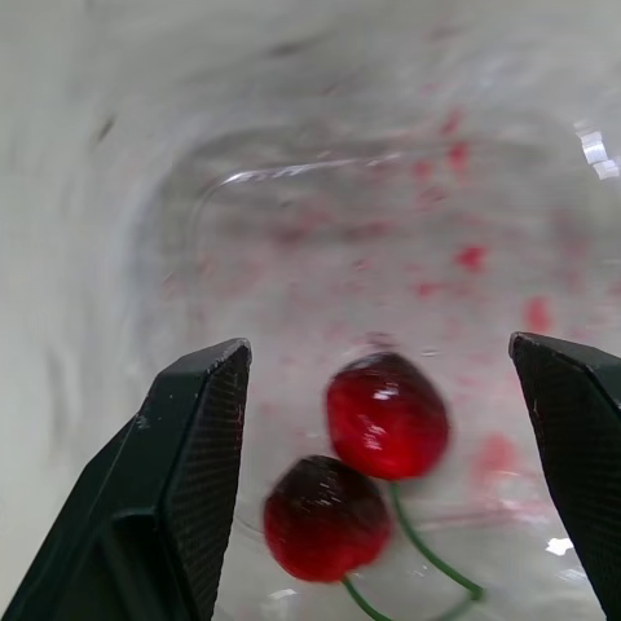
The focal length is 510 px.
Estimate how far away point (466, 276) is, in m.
0.133
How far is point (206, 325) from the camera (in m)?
0.134
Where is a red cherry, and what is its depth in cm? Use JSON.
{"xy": [327, 527], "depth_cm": 11.4}
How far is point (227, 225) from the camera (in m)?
0.133
